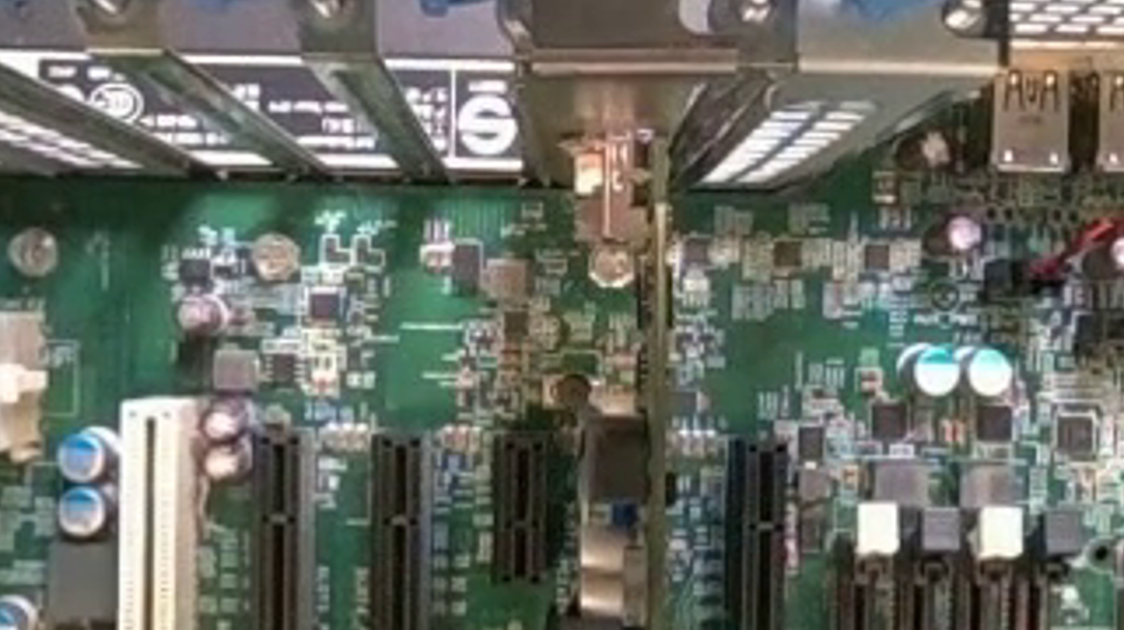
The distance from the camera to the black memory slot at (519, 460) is 24 centimetres.
